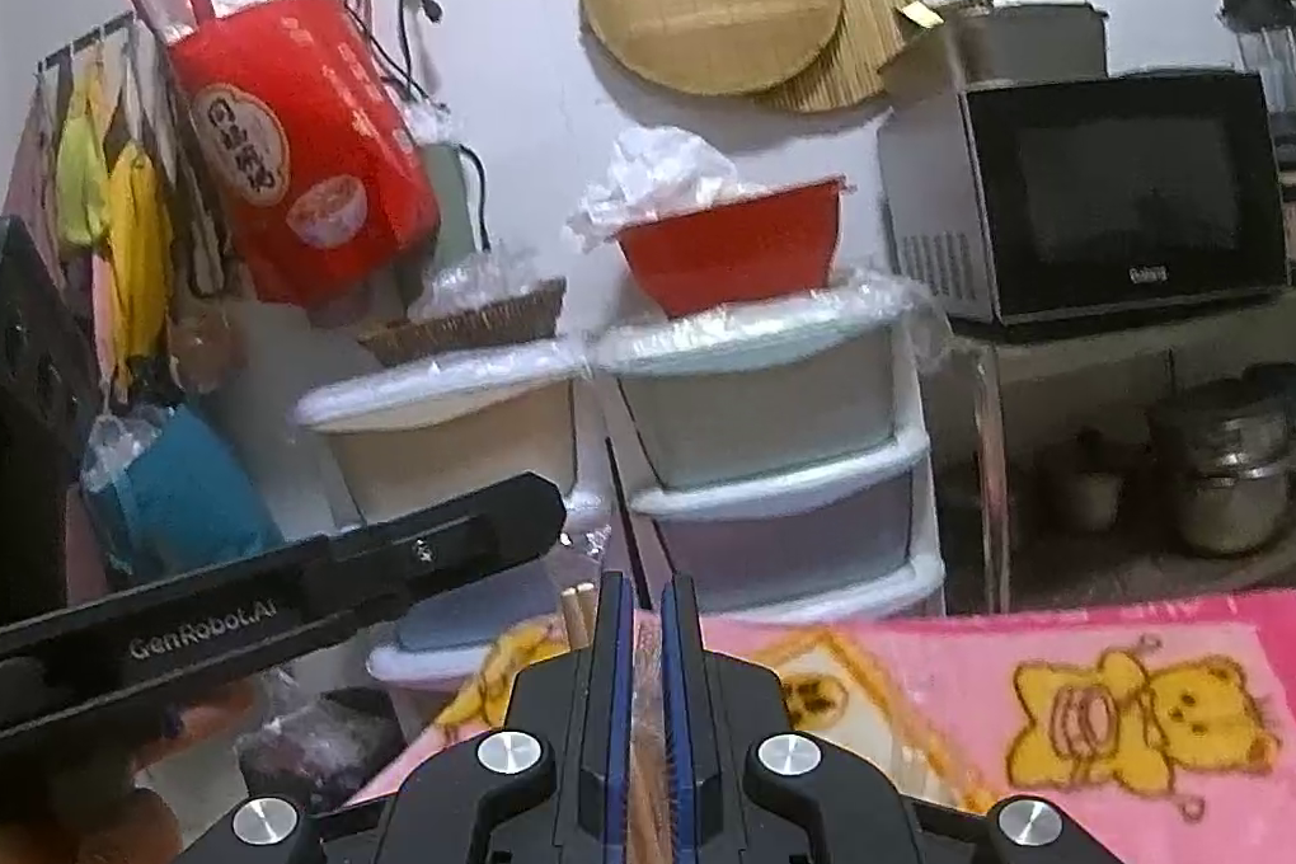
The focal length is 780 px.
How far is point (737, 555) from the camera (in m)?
0.88
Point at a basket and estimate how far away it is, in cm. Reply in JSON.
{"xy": [513, 320], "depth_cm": 88.1}
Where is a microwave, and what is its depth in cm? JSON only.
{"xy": [1099, 193], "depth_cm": 72.6}
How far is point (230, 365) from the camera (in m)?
1.09
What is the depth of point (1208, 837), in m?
0.33
